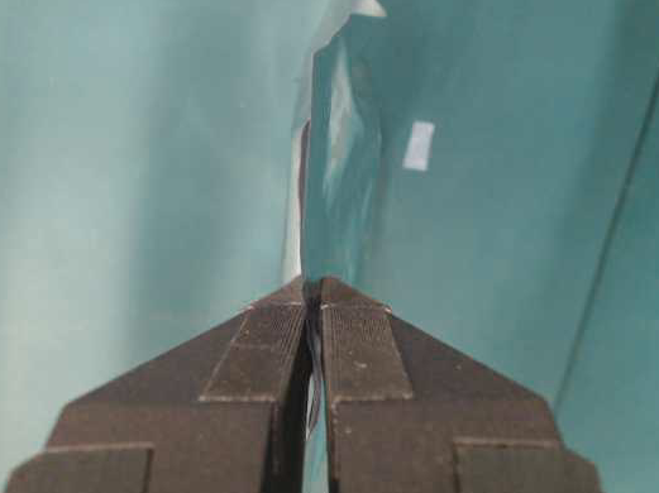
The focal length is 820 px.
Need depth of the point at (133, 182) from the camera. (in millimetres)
314 millimetres
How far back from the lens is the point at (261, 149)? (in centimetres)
31.4 centimetres
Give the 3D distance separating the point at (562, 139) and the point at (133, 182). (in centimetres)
16.8 centimetres
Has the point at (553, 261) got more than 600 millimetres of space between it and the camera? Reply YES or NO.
NO
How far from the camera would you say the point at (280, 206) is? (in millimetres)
325 millimetres
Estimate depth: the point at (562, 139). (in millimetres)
326 millimetres
